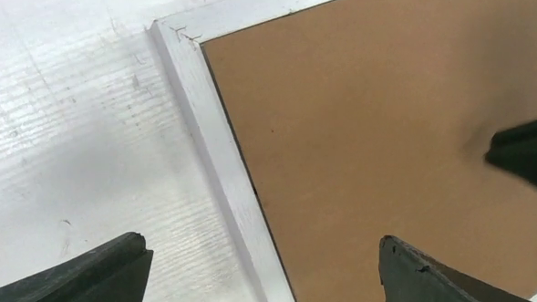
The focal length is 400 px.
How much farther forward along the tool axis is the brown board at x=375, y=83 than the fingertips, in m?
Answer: 0.148
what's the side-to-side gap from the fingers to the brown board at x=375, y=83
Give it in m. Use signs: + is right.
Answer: 0.071
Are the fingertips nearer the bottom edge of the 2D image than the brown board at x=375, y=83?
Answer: yes
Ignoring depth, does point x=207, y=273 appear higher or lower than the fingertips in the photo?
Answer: lower
